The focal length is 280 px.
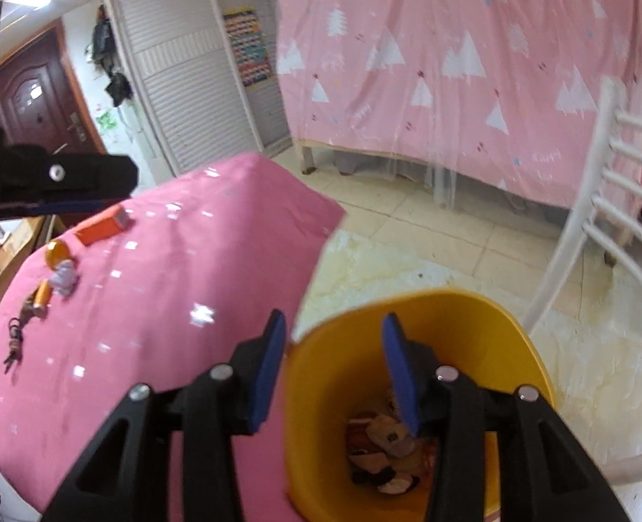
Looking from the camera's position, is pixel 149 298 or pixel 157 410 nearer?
pixel 157 410

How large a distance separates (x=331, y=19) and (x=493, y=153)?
3.433 ft

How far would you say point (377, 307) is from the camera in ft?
0.847

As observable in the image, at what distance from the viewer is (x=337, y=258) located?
4.075 ft

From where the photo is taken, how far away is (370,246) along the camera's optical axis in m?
1.250

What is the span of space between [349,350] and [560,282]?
298 mm

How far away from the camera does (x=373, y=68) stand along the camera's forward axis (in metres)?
1.121

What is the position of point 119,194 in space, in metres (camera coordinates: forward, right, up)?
(0.089, -0.080, 0.025)

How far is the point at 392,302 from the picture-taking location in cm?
25.6

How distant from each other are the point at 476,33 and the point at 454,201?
0.841 m

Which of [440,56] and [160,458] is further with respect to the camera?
[440,56]

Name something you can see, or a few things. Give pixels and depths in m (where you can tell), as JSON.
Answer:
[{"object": "box", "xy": [103, 228], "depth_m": 0.256}, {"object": "brown door", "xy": [39, 101]}, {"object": "white slatted chair", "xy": [641, 272]}, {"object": "yellow bin", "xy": [490, 327], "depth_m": 0.234}, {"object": "cable", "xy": [16, 331]}]

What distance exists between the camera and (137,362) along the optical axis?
5.23 inches

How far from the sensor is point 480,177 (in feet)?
3.469

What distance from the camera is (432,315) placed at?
0.881 ft

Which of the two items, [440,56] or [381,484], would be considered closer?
[381,484]

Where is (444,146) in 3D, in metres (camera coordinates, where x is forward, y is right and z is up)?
(1.105, 0.550, 0.509)

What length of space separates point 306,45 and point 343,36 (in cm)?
24.3
